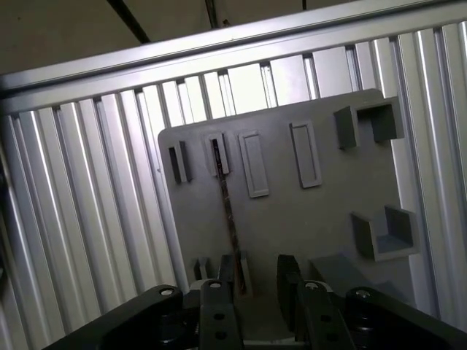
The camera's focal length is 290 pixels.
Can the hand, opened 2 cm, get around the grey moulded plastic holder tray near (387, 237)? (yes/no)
No
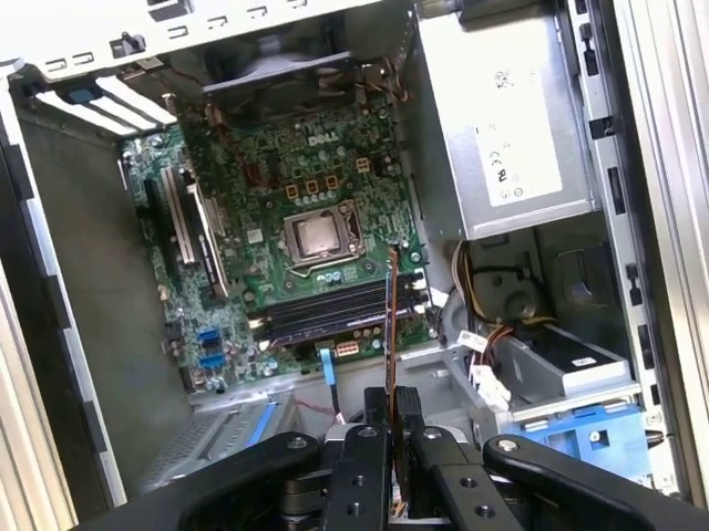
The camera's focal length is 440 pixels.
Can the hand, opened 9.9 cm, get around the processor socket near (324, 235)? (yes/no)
Yes
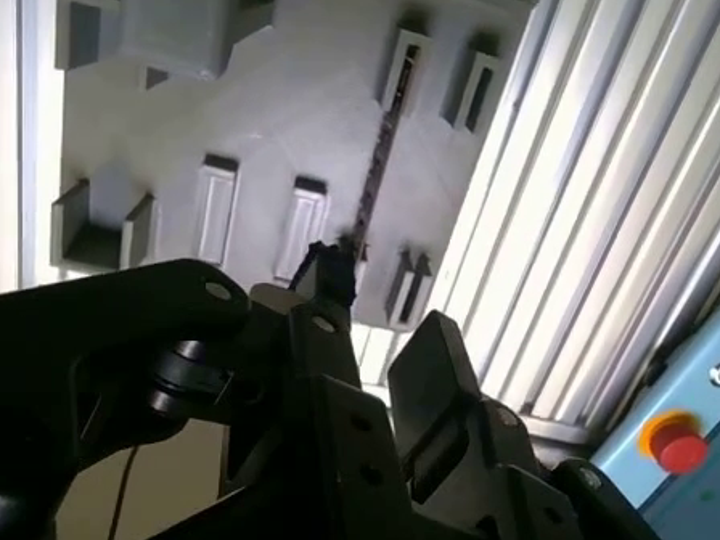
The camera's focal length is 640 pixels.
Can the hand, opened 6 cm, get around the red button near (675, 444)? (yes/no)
Yes
